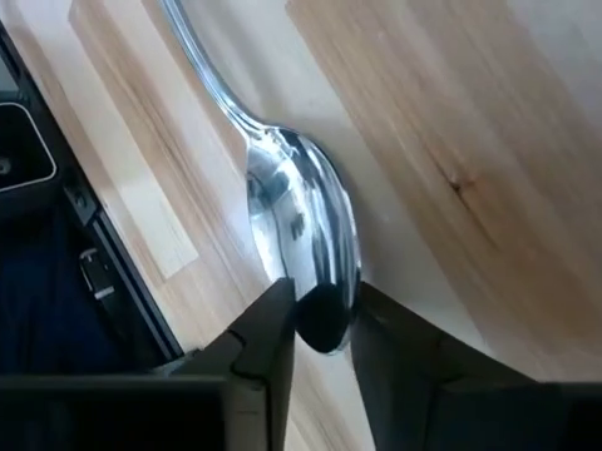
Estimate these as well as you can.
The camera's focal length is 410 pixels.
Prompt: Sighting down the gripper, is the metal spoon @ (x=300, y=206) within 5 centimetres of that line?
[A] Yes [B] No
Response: [A]

